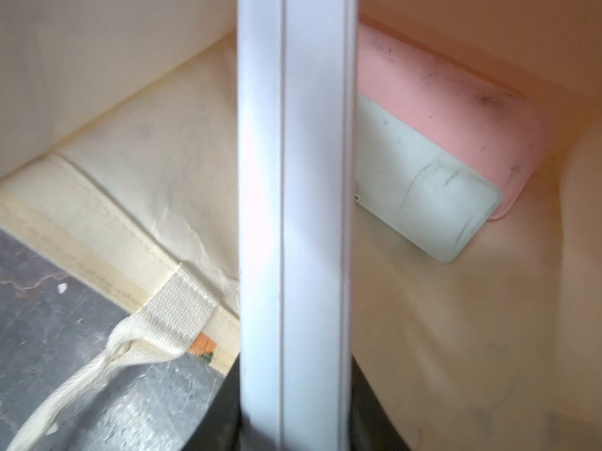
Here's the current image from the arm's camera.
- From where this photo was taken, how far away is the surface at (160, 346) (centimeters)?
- Around 14.0 centimeters
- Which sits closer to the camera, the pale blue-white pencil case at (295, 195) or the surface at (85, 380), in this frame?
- The pale blue-white pencil case at (295, 195)
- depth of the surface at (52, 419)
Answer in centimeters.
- Around 12.4 centimeters
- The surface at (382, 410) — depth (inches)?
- Around 2.7 inches
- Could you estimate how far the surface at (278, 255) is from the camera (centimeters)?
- Around 6.1 centimeters
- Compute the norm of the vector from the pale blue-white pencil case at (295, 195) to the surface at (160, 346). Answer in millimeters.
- Around 133 millimeters
